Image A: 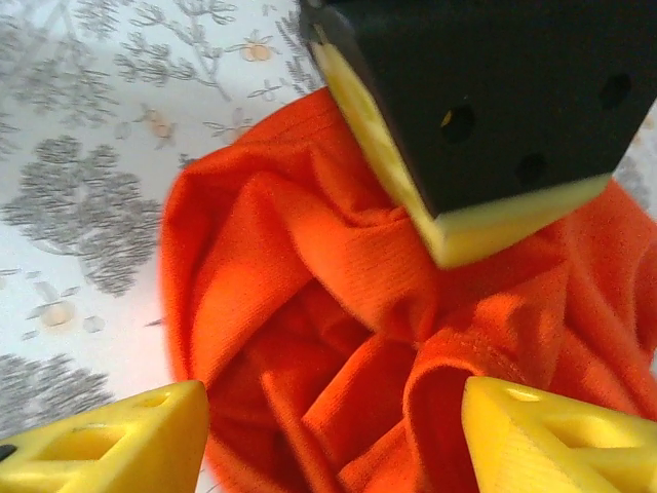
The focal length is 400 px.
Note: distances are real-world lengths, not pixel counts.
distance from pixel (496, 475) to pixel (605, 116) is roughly 68 millimeters
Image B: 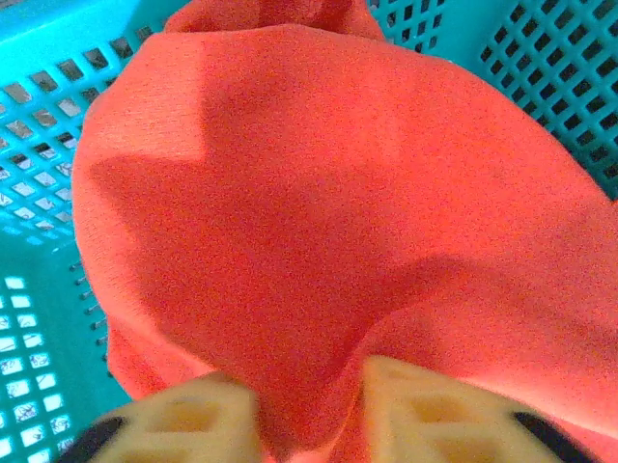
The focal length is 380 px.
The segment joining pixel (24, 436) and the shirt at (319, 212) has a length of 162 millimeters.
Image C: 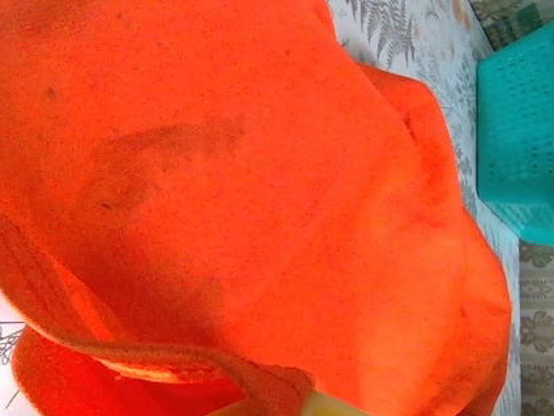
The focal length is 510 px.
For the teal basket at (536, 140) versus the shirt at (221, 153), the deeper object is the teal basket.
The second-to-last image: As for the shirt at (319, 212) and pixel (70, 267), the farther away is pixel (70, 267).
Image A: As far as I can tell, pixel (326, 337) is 156 millimeters from the camera.
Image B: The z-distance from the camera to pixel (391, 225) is 110 millimeters.
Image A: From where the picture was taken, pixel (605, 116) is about 66 millimeters away.
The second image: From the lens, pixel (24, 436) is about 157 millimeters away.
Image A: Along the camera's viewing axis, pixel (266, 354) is 151 millimeters out.
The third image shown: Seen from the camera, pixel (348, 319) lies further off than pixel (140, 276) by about 88 millimeters.
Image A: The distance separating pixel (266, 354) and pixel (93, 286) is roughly 80 millimeters.
